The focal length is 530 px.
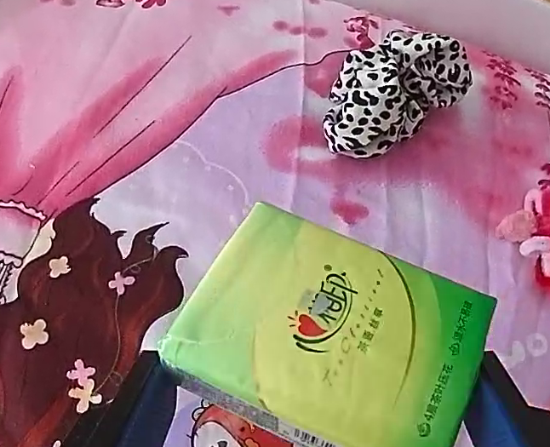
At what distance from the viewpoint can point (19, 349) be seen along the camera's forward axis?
0.640 ft

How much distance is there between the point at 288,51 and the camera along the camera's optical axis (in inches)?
11.68

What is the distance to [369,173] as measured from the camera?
261 mm

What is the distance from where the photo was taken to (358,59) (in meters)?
0.237

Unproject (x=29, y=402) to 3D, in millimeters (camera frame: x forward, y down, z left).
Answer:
(186, 71, 100)

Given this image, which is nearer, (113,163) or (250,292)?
(250,292)

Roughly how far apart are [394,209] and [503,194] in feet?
0.228

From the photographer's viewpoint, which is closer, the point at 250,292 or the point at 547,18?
the point at 250,292

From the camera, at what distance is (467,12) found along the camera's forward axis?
1.092ft

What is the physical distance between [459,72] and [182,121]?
14.6 centimetres

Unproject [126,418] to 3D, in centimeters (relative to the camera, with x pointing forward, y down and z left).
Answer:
(9.0, 3.6, 2.8)

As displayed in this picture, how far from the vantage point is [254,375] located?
0.333 ft

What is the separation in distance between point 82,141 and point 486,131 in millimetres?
227

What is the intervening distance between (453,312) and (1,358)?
179mm

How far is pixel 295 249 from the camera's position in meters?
0.119

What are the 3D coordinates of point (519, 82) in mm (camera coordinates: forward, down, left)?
(322, -98, -167)

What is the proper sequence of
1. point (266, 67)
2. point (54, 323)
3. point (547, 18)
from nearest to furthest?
point (54, 323) → point (266, 67) → point (547, 18)

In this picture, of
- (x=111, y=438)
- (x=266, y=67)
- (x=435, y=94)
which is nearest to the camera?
(x=111, y=438)

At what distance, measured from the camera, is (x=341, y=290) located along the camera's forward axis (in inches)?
4.41

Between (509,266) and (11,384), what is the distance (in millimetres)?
239

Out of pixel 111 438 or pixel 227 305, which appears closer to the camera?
pixel 111 438

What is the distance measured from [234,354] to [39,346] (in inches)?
5.18

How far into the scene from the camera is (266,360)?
10.3 cm
